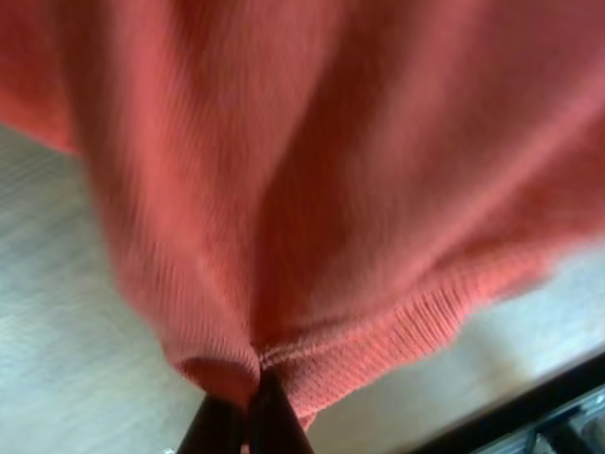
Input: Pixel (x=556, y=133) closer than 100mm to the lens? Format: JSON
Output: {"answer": false}
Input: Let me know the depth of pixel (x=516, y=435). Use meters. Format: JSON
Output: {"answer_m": 0.399}
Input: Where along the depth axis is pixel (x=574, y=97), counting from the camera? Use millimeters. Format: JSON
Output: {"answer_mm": 164}
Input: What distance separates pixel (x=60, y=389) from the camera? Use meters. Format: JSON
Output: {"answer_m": 0.190}
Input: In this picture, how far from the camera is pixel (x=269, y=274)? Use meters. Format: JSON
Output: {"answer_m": 0.140}
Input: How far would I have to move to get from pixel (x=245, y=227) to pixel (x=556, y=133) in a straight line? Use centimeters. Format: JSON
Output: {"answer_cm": 11.1}
